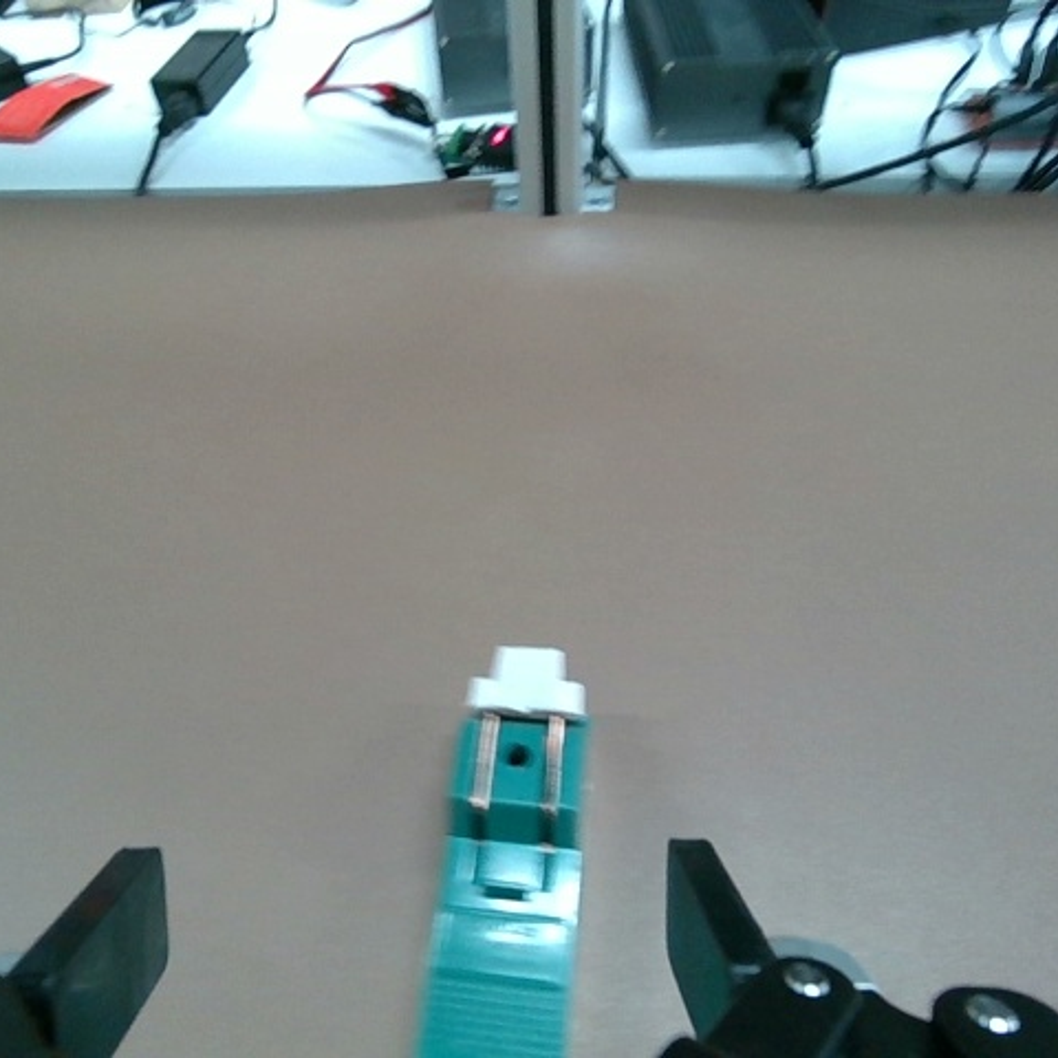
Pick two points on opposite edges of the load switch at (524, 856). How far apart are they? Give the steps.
Physical size ≈ 4.3 cm
Edge pixels: (446, 849), (582, 862)
Size in the image = sqrt((582 - 446)^2 + (862 - 849)^2) = 137 px
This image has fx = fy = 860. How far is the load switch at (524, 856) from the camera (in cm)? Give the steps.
Depth = focal length * physical size / size in the image = 860 * 4.3 / 137 = 27.0 cm
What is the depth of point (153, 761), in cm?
33.3
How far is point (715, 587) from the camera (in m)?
0.36
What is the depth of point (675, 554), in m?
0.37
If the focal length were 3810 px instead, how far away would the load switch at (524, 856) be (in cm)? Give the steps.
Depth = focal length * physical size / size in the image = 3810 * 4.3 / 137 = 119.6 cm
